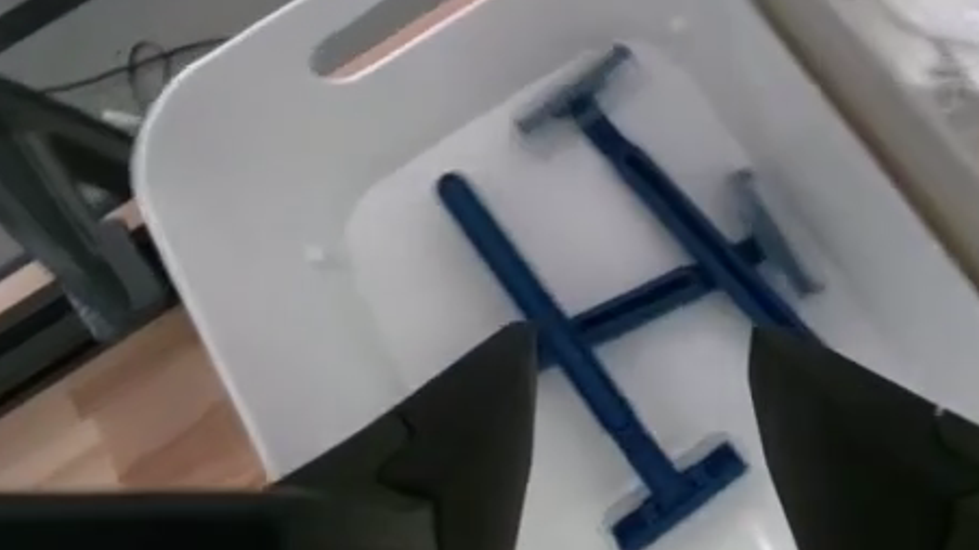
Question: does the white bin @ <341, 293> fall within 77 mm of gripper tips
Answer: No.

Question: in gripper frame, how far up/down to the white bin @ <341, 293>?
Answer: Down 31 mm.

